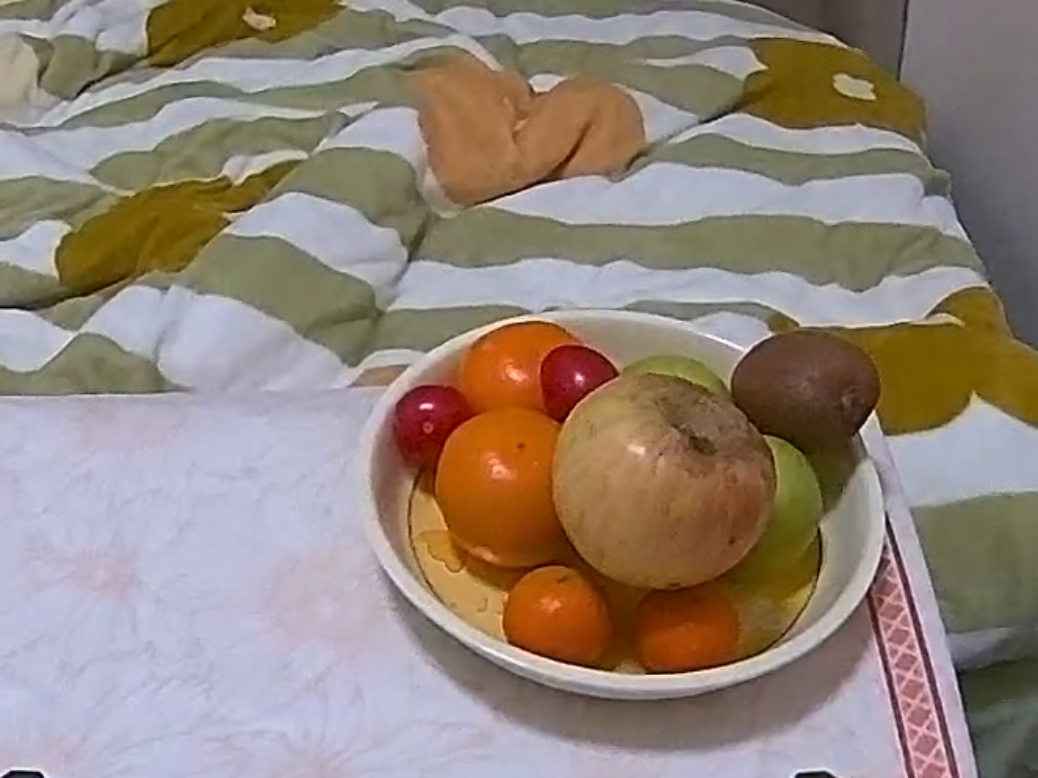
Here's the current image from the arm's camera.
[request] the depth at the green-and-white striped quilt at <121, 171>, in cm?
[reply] 102.2 cm
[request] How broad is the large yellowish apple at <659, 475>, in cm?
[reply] 7.0 cm
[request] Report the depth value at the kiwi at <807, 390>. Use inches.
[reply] 16.4 in
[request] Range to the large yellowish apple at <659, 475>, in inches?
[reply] 13.7 in
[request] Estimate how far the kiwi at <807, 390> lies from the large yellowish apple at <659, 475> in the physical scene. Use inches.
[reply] 4.1 in
